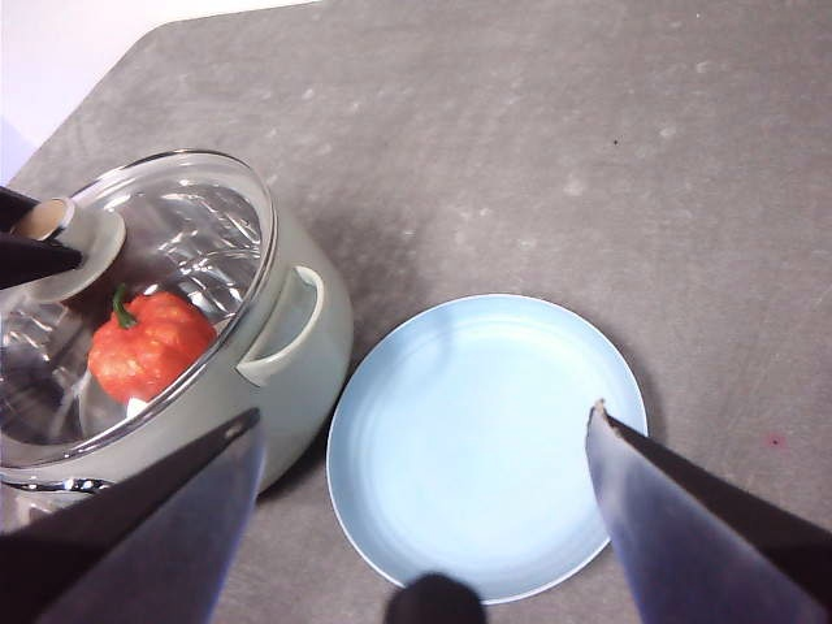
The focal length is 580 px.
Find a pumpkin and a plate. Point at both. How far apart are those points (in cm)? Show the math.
Pumpkin: at (150, 343), depth ≈ 37.8 cm
Plate: at (481, 391), depth ≈ 39.8 cm
Offset in the image plane ≈ 21.7 cm
Depth offset = 39.8 − 37.8 = 2.0 cm
Straight-line distance = √(offset in the image plane² + depth offset²) = √(21.7² + 2.0²) = 21.8 cm
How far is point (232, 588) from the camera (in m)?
0.382
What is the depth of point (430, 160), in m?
0.553
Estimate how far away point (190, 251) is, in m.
0.462
